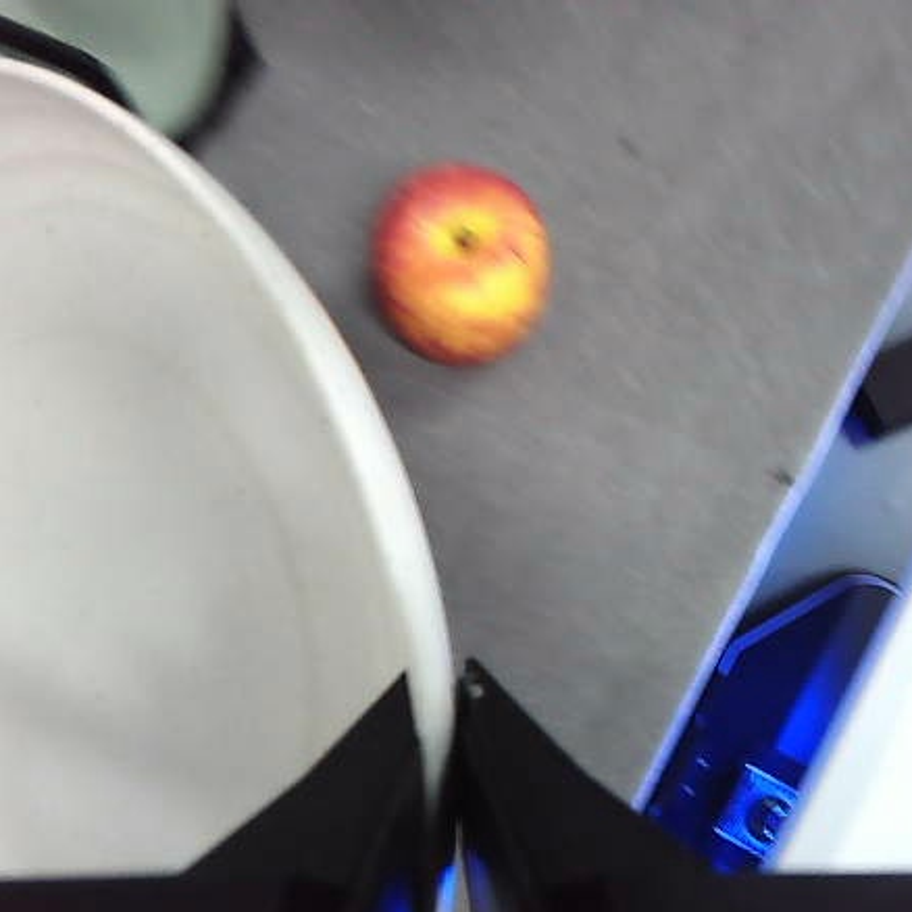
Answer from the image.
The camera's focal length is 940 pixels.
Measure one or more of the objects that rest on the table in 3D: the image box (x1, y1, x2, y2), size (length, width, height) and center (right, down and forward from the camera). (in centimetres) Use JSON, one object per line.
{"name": "red yellow apple", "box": [373, 162, 550, 364], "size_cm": [6.8, 6.4, 7.1], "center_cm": [0.6, -6.6, 38.1]}

